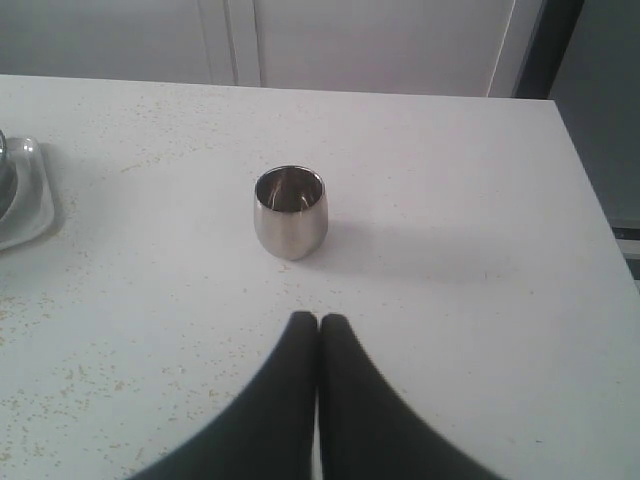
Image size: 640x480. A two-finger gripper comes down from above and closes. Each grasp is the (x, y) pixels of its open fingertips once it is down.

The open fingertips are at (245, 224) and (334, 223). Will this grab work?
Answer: Yes

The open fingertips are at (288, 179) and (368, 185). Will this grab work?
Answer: No

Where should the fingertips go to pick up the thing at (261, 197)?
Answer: [[243, 215], [335, 207]]

